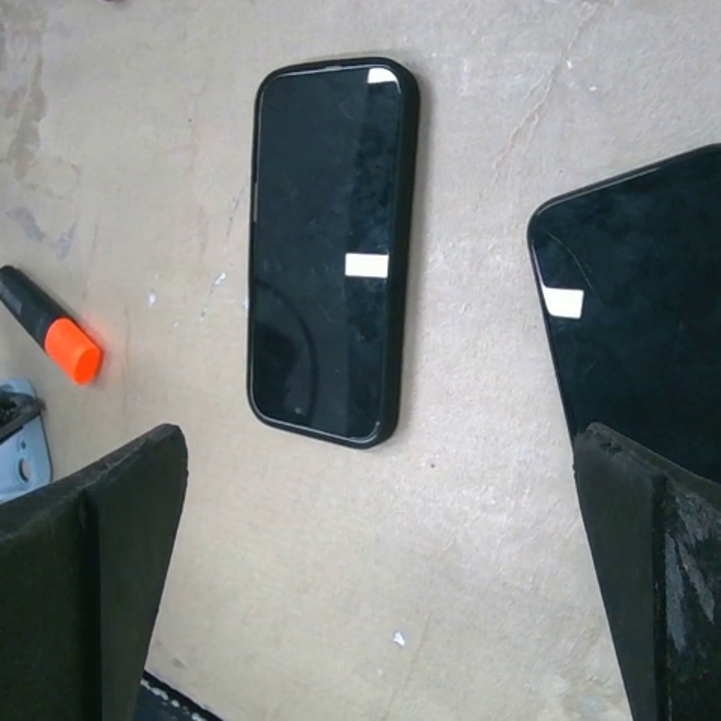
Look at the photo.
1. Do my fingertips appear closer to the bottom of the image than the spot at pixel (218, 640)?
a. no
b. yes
a.
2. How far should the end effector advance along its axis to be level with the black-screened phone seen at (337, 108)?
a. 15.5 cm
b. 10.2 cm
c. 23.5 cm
a.
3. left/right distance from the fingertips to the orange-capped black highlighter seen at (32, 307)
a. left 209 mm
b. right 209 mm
a.
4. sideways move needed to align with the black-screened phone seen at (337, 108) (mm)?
Left 18 mm
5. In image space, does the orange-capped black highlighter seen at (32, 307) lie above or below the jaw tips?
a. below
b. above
b.
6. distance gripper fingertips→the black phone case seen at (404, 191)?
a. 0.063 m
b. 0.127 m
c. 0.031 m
b.
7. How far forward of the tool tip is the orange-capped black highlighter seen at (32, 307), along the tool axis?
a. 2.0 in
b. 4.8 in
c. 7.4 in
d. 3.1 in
c.
